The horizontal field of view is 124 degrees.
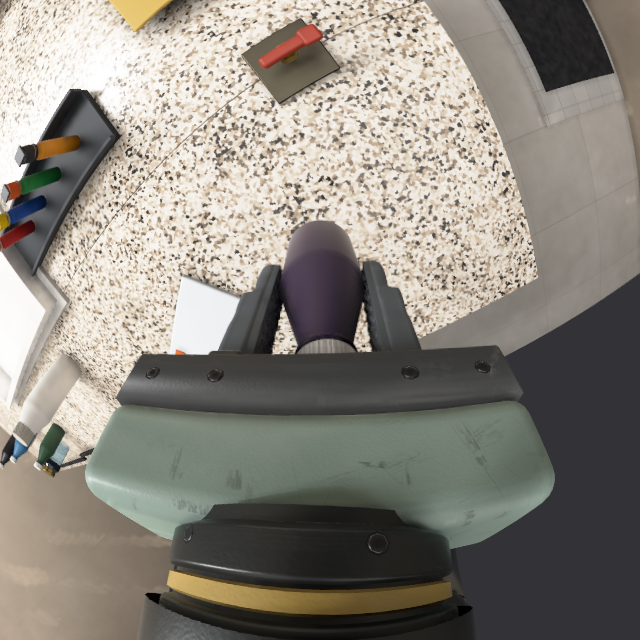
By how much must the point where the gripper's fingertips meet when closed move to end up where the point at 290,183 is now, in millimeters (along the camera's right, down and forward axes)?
(-34, -128, 141)

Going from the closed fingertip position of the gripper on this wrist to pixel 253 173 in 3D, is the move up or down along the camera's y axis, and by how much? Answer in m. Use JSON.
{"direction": "up", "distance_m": 0.140}

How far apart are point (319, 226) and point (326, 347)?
0.330ft

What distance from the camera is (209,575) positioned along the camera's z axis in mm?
32

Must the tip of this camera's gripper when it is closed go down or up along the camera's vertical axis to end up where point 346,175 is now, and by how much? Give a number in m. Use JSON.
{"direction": "up", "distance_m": 0.135}

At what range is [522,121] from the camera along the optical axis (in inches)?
34.79

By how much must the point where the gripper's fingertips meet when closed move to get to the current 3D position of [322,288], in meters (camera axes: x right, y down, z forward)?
(0.000, 0.010, -0.041)

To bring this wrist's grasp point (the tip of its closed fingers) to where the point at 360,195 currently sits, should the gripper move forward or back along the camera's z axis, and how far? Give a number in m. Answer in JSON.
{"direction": "forward", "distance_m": 0.147}

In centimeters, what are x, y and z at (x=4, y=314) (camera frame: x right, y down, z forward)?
(-88.5, -1.5, 48.4)

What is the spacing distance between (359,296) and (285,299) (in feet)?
0.11

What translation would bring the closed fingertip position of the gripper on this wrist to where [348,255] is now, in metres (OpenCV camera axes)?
(0.013, -0.009, -0.018)

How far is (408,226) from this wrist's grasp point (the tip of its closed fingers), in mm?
214

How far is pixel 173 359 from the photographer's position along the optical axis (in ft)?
0.26

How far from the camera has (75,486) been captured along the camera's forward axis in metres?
1.31

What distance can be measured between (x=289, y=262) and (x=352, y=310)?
1.78 inches

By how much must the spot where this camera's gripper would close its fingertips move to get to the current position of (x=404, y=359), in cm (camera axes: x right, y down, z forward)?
(2.1, 3.4, -8.7)

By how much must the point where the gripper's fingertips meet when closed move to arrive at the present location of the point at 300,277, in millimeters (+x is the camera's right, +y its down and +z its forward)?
(-10, 4, -32)

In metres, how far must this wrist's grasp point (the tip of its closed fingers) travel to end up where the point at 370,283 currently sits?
0.04

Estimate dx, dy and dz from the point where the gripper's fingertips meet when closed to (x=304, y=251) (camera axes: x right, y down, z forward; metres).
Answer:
(-0.009, -0.011, -0.020)

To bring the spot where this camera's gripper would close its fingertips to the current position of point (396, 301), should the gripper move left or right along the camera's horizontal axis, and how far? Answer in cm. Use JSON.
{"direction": "right", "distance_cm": 3.1}
